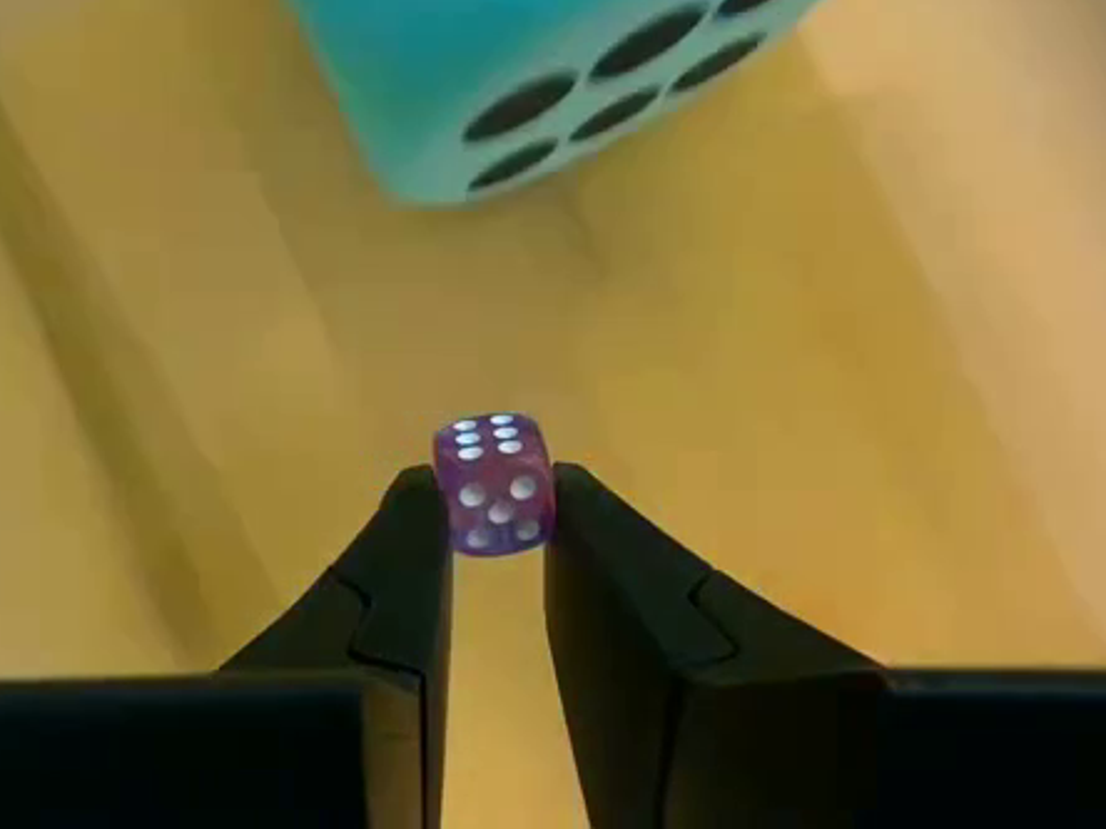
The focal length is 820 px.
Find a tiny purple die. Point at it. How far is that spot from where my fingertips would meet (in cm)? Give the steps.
Where the fingertips would meet: pixel (514, 519), depth ≈ 10.9 cm
Tiny purple die: pixel (491, 481), depth ≈ 10.0 cm
Forward = object depth - fingertip depth = 10.0 - 10.9 = -0.9 cm
Right of the fingertips ≈ -0.4 cm
Down from the fingertips ≈ -0.6 cm
Distance = sqrt(forward^2 + right^2 + down^2) = sqrt((-0.9)^2 + (-0.4)^2 + (-0.6)^2) = 1.2 cm
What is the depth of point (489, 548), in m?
0.101
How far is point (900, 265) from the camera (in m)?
0.164
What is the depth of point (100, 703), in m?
0.036
